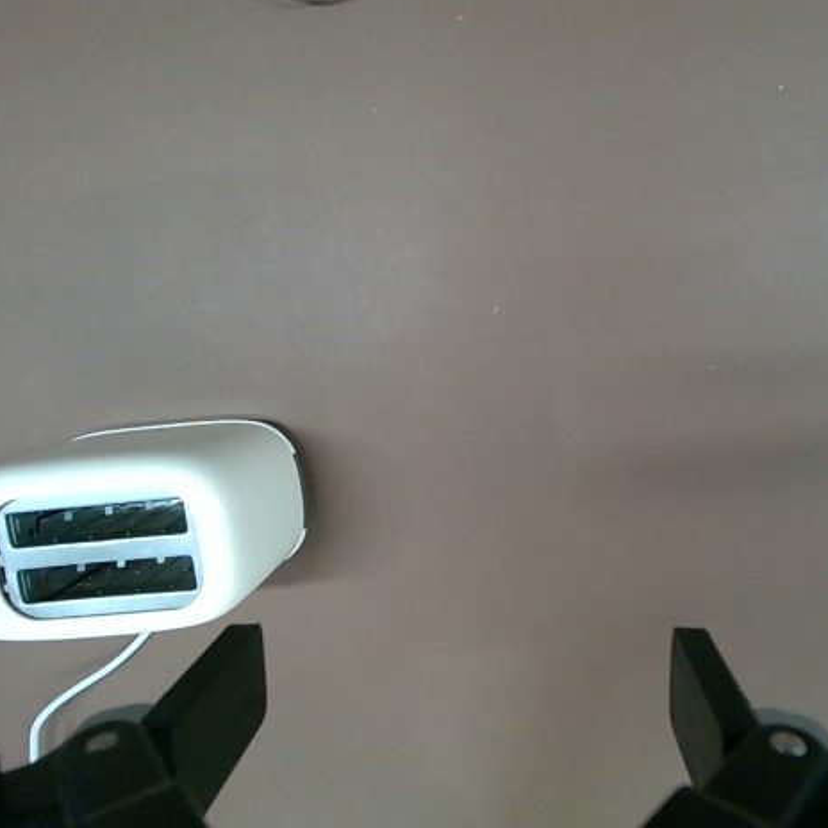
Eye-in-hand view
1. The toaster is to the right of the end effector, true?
No
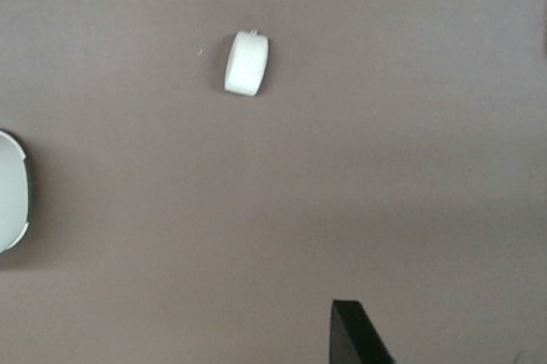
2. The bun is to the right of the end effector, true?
Yes
